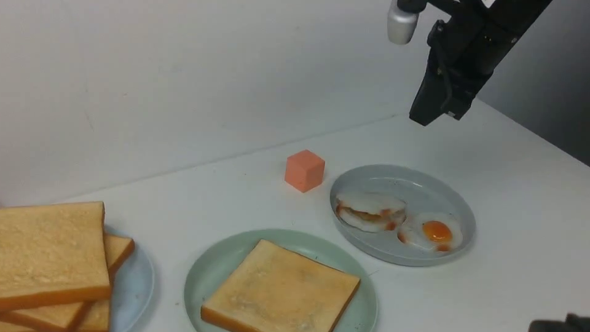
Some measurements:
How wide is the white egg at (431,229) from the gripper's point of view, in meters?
0.085 m
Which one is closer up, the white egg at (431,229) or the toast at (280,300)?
The toast
